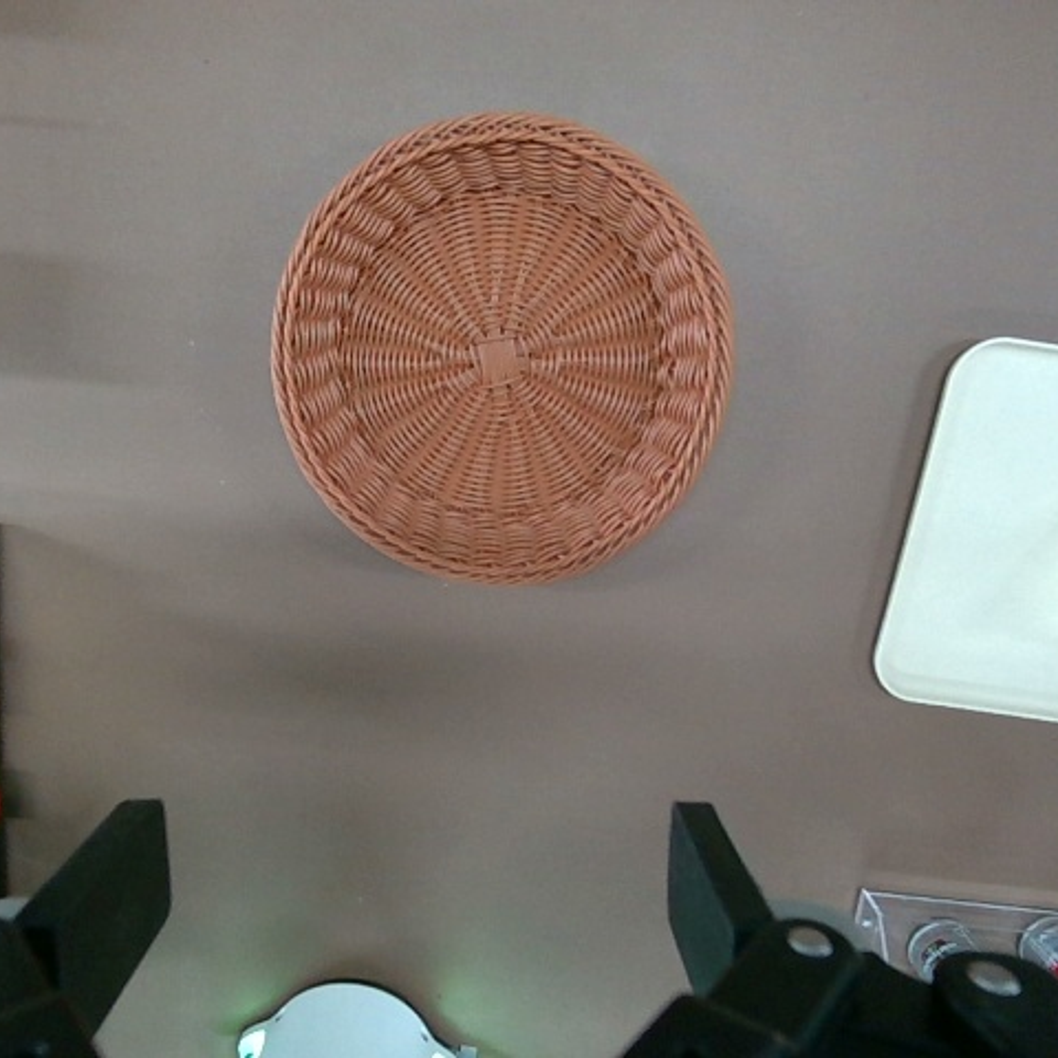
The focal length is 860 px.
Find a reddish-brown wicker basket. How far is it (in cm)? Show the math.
Location: (505, 329)
Edge pixels: (502, 115), (502, 583)
Apparent size = 583 − 115 = 468 px
Real size ≈ 29.1 cm
Depth = focal length × real size / apparent size = 860 × 29.1 / 468 = 53.5 cm
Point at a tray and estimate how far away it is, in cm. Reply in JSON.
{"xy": [1039, 428], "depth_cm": 59.2}
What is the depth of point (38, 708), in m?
0.675
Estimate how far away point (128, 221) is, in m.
0.587
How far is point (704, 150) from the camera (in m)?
0.562
